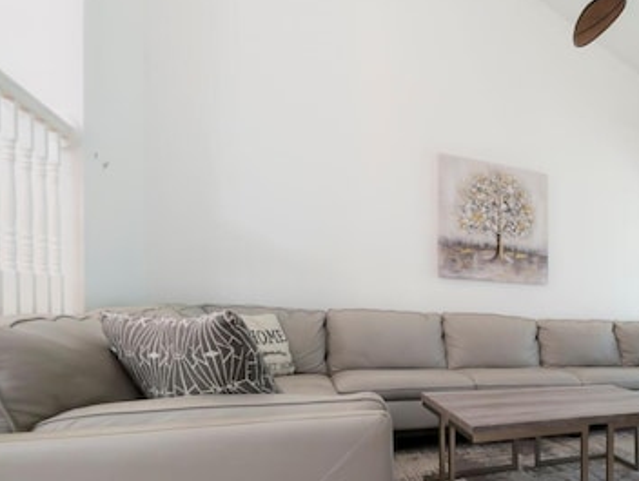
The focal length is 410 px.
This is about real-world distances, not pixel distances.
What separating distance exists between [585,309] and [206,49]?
364cm

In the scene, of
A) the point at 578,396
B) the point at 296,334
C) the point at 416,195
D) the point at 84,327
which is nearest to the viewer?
the point at 84,327

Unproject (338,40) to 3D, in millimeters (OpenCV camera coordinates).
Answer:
(202, -1383, 3251)

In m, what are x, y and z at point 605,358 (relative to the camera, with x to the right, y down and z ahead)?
(2.36, 0.97, 2.86)

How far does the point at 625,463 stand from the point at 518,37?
3395 mm

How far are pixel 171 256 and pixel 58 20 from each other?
1303 millimetres

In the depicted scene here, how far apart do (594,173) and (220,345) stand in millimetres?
3865

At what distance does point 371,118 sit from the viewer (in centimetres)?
323

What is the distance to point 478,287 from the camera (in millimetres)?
3215

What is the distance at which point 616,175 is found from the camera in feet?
11.7

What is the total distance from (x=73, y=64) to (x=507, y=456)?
312cm

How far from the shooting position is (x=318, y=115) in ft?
10.4

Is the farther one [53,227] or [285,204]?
[285,204]

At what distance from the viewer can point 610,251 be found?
3.45m

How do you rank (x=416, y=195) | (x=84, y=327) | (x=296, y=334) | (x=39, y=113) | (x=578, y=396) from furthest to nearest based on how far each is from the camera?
(x=416, y=195) > (x=296, y=334) > (x=39, y=113) > (x=578, y=396) > (x=84, y=327)

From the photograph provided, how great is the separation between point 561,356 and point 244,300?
8.09 ft

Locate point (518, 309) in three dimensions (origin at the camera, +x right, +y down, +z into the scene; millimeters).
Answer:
(1755, 614, 3244)

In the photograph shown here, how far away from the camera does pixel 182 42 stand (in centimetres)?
305

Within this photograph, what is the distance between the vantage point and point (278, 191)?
305 cm

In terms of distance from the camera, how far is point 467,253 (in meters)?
3.21

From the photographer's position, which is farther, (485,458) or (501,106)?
(501,106)

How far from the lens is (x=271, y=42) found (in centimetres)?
316
